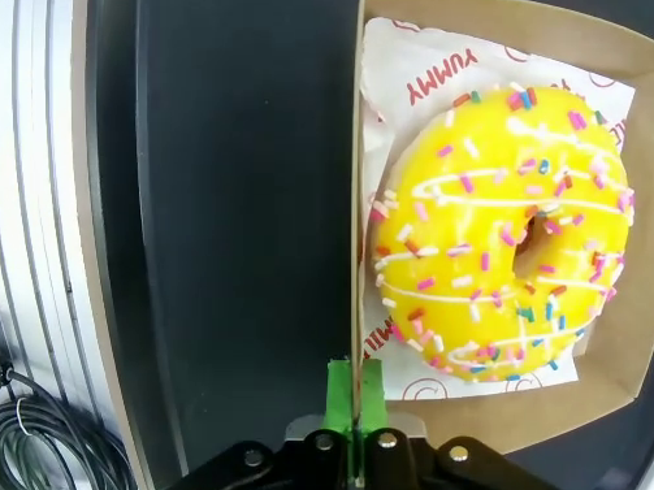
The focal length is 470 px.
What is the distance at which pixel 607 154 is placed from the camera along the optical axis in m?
0.116

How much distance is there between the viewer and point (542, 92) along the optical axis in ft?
0.371

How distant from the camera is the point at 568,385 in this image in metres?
0.171

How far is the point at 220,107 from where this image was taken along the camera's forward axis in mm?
154

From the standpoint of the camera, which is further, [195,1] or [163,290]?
[163,290]

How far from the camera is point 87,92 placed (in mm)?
138

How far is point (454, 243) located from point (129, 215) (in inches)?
4.52

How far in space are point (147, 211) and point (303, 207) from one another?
5.8cm

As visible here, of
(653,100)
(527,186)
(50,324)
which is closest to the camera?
(527,186)

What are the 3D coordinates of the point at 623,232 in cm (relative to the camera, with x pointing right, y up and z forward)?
(9.3, 0.4, 12.7)

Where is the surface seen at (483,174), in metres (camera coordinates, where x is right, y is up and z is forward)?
(0.037, 0.017, 0.107)

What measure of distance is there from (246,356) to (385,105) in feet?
0.365

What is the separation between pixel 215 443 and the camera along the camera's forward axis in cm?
19.4

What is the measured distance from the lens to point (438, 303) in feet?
0.381

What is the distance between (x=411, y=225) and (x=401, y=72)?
0.148 ft

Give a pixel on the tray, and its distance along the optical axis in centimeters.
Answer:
[247, 183], 16.2 centimeters

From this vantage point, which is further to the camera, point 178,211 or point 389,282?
point 178,211

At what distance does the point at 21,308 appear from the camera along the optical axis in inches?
12.53
